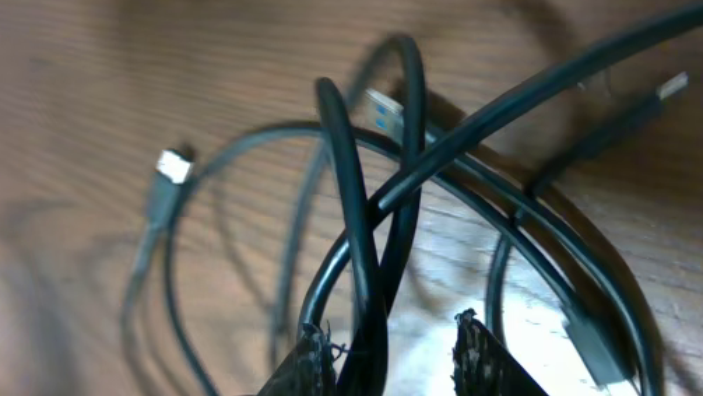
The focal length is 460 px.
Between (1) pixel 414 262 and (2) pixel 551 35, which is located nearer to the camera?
(2) pixel 551 35

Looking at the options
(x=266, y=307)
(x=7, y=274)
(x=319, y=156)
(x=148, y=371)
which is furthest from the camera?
(x=7, y=274)

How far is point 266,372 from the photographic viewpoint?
0.206 m

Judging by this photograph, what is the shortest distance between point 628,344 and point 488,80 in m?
0.089

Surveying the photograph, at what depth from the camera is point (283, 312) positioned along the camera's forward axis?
0.643 feet

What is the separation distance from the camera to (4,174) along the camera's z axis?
316mm

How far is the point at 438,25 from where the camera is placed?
0.478 feet

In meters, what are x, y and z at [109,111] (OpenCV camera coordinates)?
(-0.126, -0.046, 0.246)

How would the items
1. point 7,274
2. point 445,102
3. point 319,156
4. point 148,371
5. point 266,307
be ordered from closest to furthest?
point 445,102
point 319,156
point 266,307
point 148,371
point 7,274

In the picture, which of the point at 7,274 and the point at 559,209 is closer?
the point at 559,209

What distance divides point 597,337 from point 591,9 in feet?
0.306

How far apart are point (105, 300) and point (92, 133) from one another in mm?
94

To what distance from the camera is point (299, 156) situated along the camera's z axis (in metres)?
0.182

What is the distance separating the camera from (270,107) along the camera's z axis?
18.7cm

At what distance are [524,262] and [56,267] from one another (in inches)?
11.21

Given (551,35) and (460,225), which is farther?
(460,225)

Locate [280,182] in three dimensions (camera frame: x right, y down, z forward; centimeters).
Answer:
(-2.9, -0.6, 18.9)

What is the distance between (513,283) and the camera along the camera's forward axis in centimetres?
14.2

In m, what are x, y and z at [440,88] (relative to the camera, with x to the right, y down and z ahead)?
(0.030, -0.036, 0.148)

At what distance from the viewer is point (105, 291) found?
268mm

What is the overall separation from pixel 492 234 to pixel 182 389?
0.186 m

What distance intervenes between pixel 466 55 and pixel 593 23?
0.122 feet

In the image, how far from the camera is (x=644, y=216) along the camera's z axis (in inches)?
4.72
